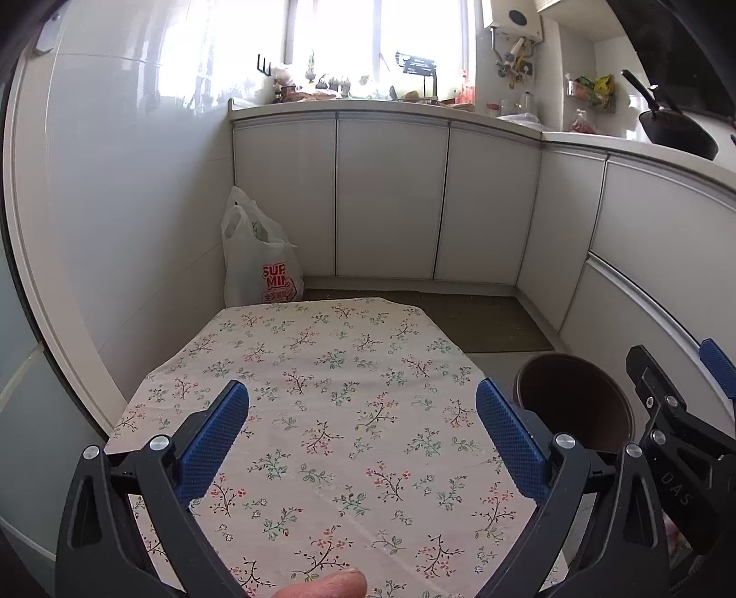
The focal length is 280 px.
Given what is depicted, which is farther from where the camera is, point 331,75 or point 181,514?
point 331,75

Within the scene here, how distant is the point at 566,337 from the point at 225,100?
4.793 feet

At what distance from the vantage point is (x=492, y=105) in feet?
3.792

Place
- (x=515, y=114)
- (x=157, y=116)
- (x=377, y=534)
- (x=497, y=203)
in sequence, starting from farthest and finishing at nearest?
(x=515, y=114)
(x=497, y=203)
(x=157, y=116)
(x=377, y=534)

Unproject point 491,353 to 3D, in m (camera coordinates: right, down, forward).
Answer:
(0.444, 0.167, 0.895)

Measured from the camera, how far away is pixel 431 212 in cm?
101.5

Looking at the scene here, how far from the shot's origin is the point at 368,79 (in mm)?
1195

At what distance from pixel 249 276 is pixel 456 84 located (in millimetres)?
1402

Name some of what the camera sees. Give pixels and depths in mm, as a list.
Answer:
- white cabinets (391, 193): 981 mm
- floral tablecloth (331, 391): 421 mm
- white plastic bag (258, 262): 900 mm
- brown trash bin (575, 400): 441 mm

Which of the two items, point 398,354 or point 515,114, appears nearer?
point 398,354

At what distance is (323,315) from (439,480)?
15.98 inches

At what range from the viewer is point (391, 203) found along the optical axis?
0.999 m

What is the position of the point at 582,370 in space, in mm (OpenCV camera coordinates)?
(432, 130, 425)

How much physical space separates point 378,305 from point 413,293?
1.970 feet

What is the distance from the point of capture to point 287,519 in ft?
0.792

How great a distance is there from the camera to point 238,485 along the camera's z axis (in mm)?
269

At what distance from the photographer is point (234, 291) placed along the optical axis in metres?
0.919

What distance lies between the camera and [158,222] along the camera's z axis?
1.829 ft
